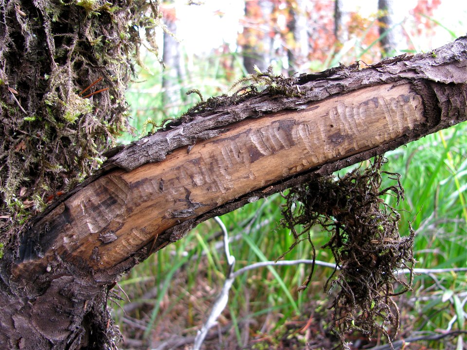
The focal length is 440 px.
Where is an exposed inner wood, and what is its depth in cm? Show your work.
Position in the image: (222, 174)
Edges: (14, 270), (417, 95)
Apparent size = √((417 − 14)² + (270 − 95)²) = 439 px
Physical size ≈ 30.0 cm
Distance = focal length × physical size ÷ apparent size = 440 × 30.0 ÷ 439 = 30.1 cm
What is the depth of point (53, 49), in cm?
31.9
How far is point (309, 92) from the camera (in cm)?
30.2
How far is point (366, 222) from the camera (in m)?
0.342
